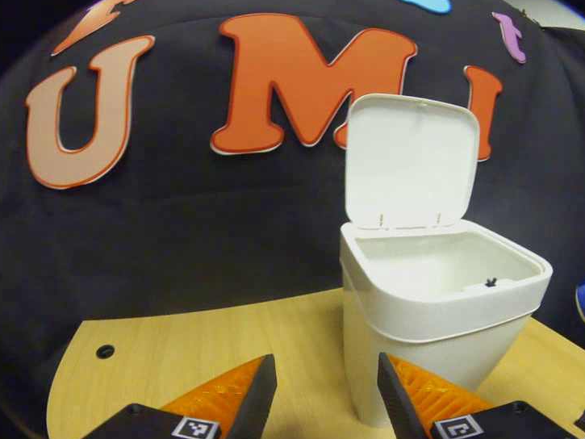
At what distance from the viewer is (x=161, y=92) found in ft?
1.069

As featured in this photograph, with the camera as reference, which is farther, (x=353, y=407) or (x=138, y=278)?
(x=138, y=278)

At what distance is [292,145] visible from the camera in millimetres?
426

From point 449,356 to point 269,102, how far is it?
437mm

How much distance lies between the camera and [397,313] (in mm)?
143

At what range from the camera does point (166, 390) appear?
0.324 meters

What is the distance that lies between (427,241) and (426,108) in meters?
0.200

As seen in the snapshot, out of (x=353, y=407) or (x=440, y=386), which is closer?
(x=440, y=386)

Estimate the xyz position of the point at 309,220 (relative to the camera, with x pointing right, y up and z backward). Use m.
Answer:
(0.033, -0.002, -0.506)

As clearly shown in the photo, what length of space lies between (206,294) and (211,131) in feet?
1.238

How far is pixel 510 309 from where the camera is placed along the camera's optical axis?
13.8 cm

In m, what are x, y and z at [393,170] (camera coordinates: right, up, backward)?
(0.120, 0.070, -0.291)

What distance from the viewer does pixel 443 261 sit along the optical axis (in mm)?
318

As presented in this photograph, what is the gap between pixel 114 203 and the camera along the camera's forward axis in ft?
1.267

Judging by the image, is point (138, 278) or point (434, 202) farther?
point (138, 278)

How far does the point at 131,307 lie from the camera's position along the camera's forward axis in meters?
0.492

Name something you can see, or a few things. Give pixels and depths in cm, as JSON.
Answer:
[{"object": "wooden desktop", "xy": [172, 357], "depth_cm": 41.1}, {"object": "white desktop bin", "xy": [438, 316], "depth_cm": 13.4}]

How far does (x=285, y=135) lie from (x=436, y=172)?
0.804ft
